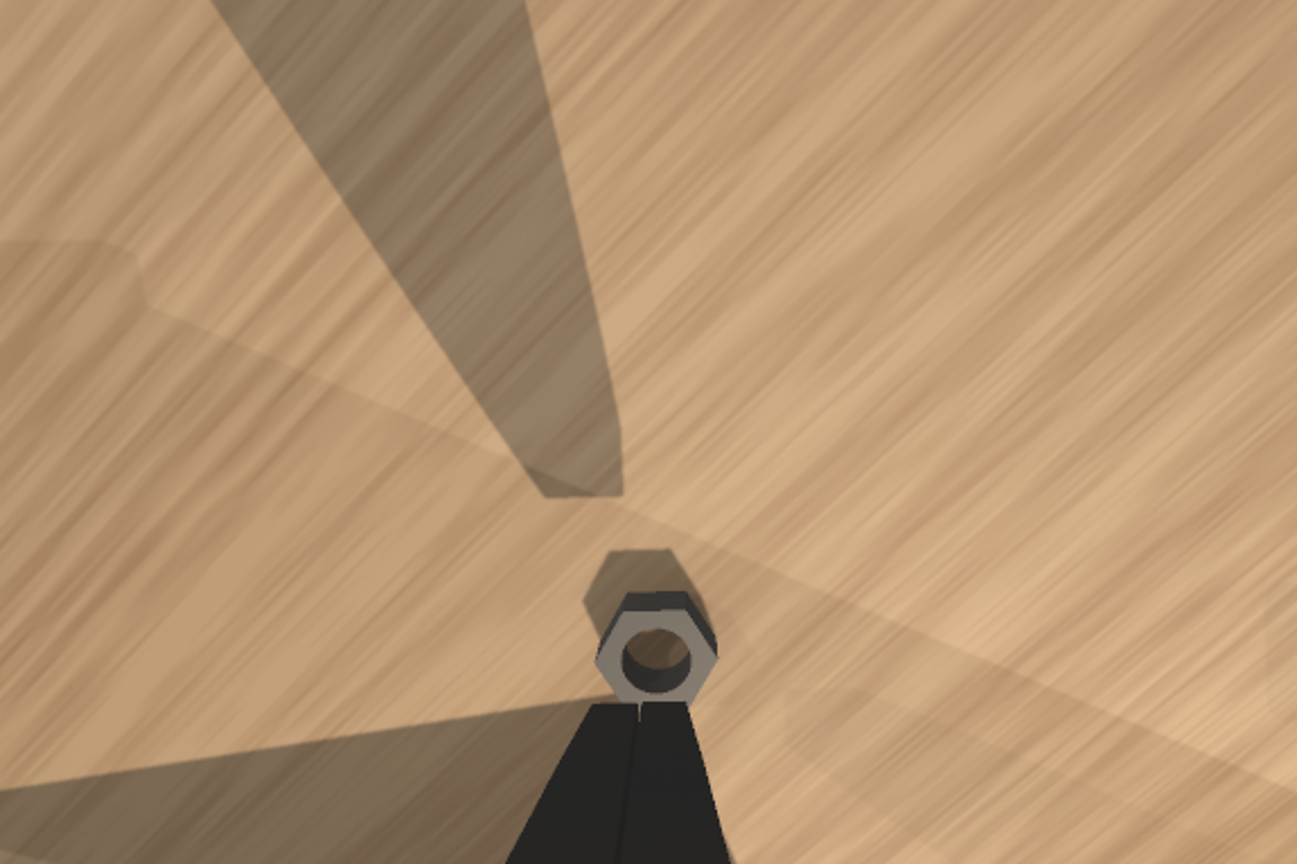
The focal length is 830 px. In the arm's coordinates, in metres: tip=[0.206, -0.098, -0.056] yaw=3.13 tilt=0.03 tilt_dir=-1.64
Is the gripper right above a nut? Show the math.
Nut: pixel (653, 680)
Going straight down, the gripper lands at: (652, 631)
Offset right in the picture ≈ 0.000 m
Offset up in the picture ≈ -0.008 m
Picture right, in the arm's axes = (cos(yaw), sin(yaw)) = (cos(3.13), sin(3.13)) = (-1.000, 0.012)
Picture up, in the arm's axes = (-sin(yaw), cos(yaw)) = (-0.012, -1.000)
Move = offset right · picture right + offset up · picture up = 0.000 · (-1.000, 0.012) + (-0.008) · (-0.012, -1.000) = (0.000, 0.008) m
Target = tip + move = (0.206, -0.098) + (0.000, 0.008) = (0.206, -0.090) m
Distance to move = √(0.000² + 0.008²) = 0.008 m
Lined up (within 0.02 m)? 0.008 < 0.02, so yes
